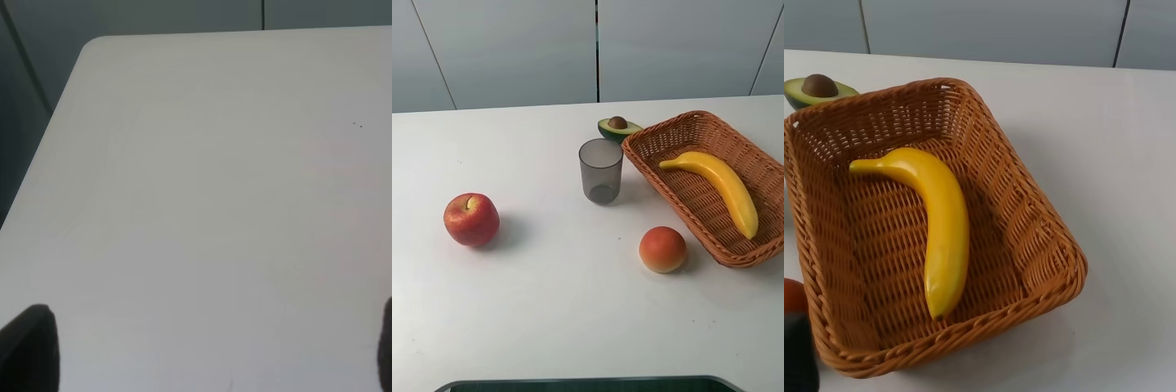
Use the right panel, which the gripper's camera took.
Question: How far is the basket at (x=1042, y=238) beyond where the jaws currently end, along the gripper axis? Report lengths in inches.
Answer: about 10.5 inches

Question: What side-to-side motion aligns the claw with the basket at (x=1042, y=238)? Report lengths in inches.
Answer: right by 1.6 inches

Question: lateral offset of the banana at (x=937, y=221) from the gripper fingers? Report lengths in inches.
Answer: left by 1.9 inches

